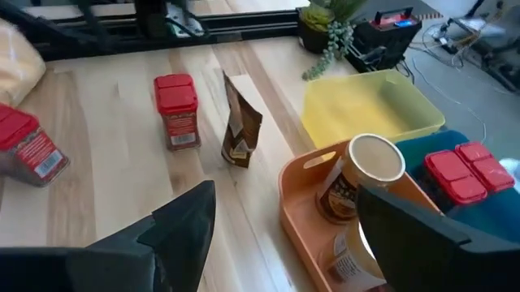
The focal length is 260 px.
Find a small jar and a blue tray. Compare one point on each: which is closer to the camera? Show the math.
Small jar: at (369, 165), depth ≈ 25.4 cm
Blue tray: at (491, 215), depth ≈ 34.4 cm
Compare the depths: 25.4 < 34.4
Closer: small jar
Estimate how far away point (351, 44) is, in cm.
54.5
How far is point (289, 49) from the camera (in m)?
0.57
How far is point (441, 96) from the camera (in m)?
2.06
